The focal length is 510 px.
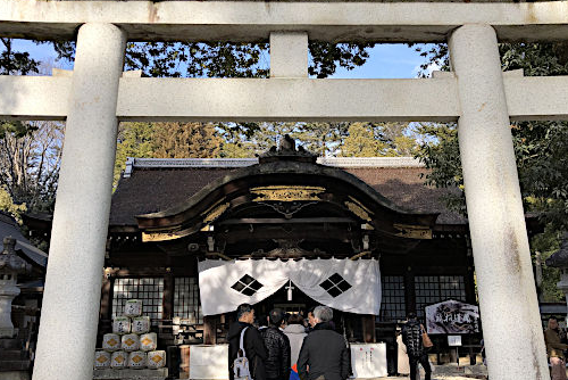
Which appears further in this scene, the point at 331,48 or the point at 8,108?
the point at 331,48

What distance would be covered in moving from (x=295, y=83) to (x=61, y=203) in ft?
7.84

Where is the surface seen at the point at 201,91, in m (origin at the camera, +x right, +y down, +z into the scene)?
(-0.78, -0.93, 4.86)

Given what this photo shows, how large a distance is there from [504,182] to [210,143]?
107 ft

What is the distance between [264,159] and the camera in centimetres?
1203

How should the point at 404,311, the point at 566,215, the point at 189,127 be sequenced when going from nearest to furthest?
1. the point at 566,215
2. the point at 404,311
3. the point at 189,127

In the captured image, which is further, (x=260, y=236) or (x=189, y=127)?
(x=189, y=127)

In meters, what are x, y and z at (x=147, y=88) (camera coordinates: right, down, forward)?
(-1.30, -0.97, 4.89)

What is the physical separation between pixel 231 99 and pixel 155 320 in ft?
35.0

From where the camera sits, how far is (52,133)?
24257 mm

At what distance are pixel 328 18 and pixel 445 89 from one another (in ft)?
4.37

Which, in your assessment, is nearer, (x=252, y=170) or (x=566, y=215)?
(x=566, y=215)

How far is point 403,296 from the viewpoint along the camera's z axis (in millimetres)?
14266

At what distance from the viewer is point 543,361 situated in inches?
168

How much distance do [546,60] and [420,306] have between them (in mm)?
7483

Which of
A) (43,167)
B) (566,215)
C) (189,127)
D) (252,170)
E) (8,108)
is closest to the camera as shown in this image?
(8,108)

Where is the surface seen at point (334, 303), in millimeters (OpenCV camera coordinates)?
(1247, 2792, 12574)

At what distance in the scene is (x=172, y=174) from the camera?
18498mm

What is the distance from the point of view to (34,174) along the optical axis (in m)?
24.1

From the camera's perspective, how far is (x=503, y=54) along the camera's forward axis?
10.3 m

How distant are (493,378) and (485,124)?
225cm

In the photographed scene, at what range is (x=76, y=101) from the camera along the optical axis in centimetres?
478

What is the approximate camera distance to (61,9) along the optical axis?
4999mm
